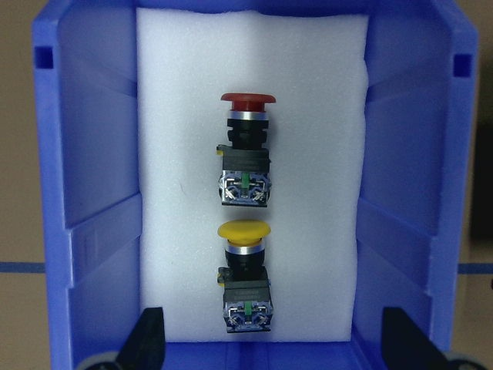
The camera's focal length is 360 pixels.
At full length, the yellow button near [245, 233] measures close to 0.04 m.
